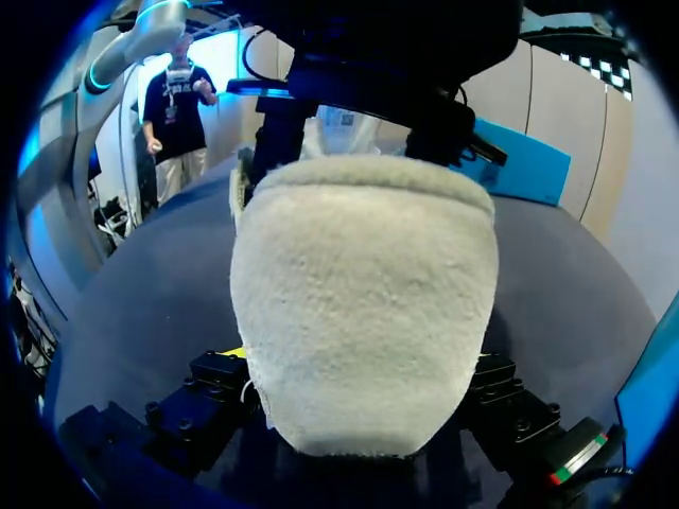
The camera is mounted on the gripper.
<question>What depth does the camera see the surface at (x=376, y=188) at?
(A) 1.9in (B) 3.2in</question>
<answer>A</answer>
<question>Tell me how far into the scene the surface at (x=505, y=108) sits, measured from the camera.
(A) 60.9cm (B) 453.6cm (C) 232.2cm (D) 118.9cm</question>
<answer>D</answer>
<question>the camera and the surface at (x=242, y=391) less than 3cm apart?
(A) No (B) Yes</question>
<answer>A</answer>
